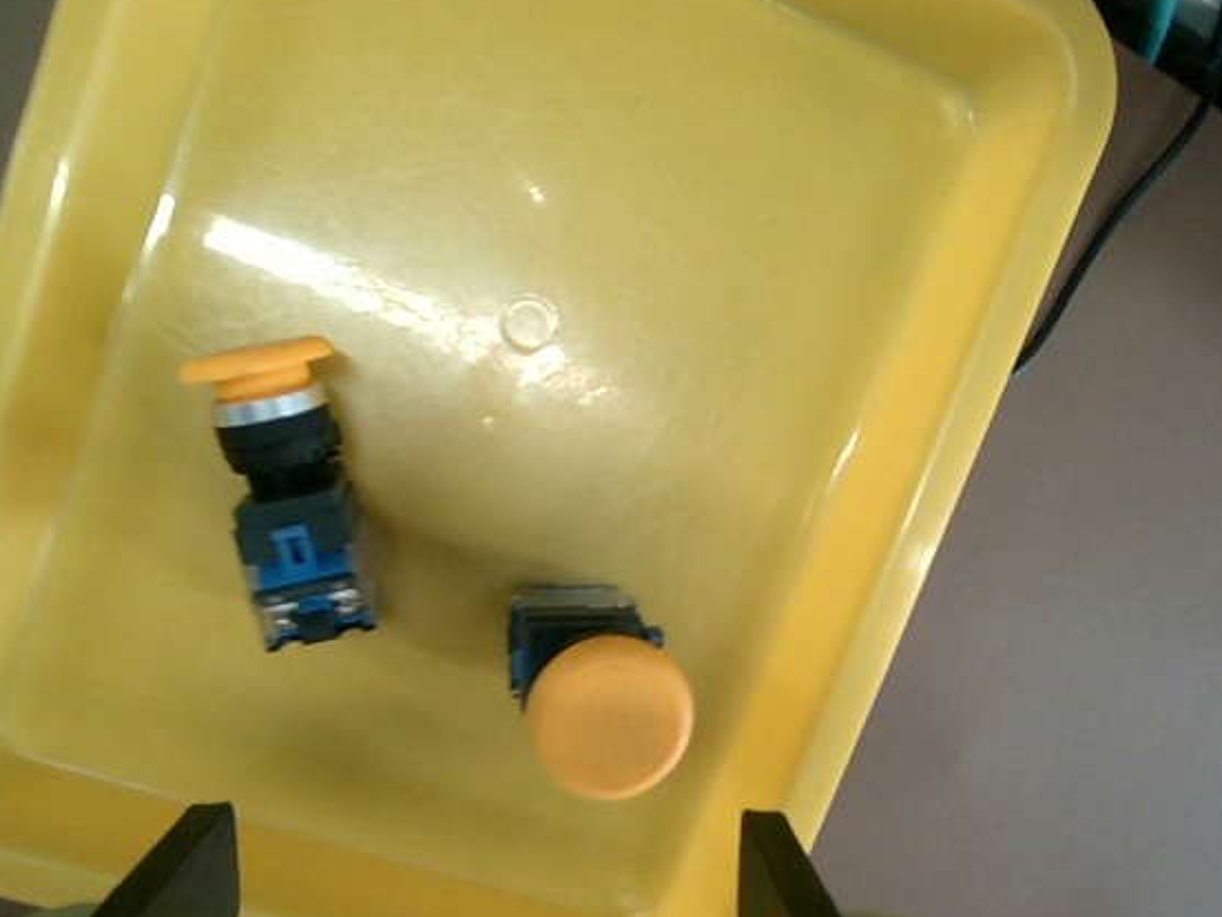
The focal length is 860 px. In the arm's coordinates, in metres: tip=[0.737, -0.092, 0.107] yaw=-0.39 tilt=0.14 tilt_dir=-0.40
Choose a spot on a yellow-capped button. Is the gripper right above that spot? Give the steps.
Yellow-capped button: pixel (607, 705)
Where the gripper would land: (469, 676)
Offset right in the image ~ 0.028 m
Offset up in the image ~ 0.014 m, after correcting for the viewing angle (in raw pixels, the point is below the landing spot)
Image right, in the arm's axes = (cos(yaw), sin(yaw)) = (cos(-0.39), sin(-0.39)) = (0.925, -0.380)
Image up, in the arm's axes = (-sin(yaw), cos(yaw)) = (0.380, 0.925)
Move = offset right * image right + offset up * image up = 0.028 * (0.925, -0.380) + 0.014 * (0.380, 0.925) = (0.031, 0.002) m
New position = tip + move = (0.737, -0.092) + (0.031, 0.002) = (0.768, -0.090) m
Length of the move = sqrt(0.031**2 + 0.002**2) = 0.031 m
Lined up (within 0.02 m)? 0.031 >= 0.02, so no
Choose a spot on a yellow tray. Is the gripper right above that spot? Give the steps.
Yellow tray: pixel (784, 204)
Where the gripper would land: (469, 676)
Offset right in the image ~ 0.097 m
Offset up in the image ~ 0.140 m
Image right, in the arm's axes = (cos(yaw), sin(yaw)) = (cos(-0.39), sin(-0.39)) = (0.925, -0.380)
Image up, in the arm's axes = (-sin(yaw), cos(yaw)) = (0.380, 0.925)
Move = offset right * image right + offset up * image up = 0.097 * (0.925, -0.380) + 0.140 * (0.380, 0.925) = (0.143, 0.093) m
New position = tip + move = (0.737, -0.092) + (0.143, 0.093) = (0.880, 0.001) m
Length of the move = sqrt(0.143**2 + 0.093**2) = 0.171 m
Lined up (within 0.02 m)? 0.171 >= 0.02, so no
